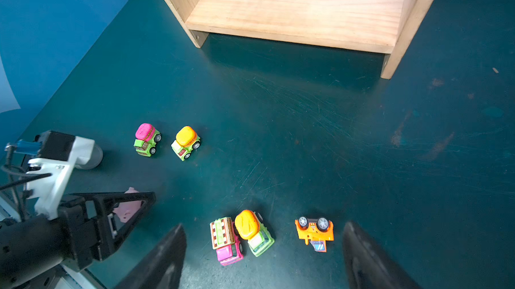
**From the camera's view, is it untrue that the pink pig is not to the right of the orange vehicle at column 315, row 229?**
no

**If I stand where the camera is, which way do I move my hand to go from the pink pig to the orange vehicle, right or left?**
right

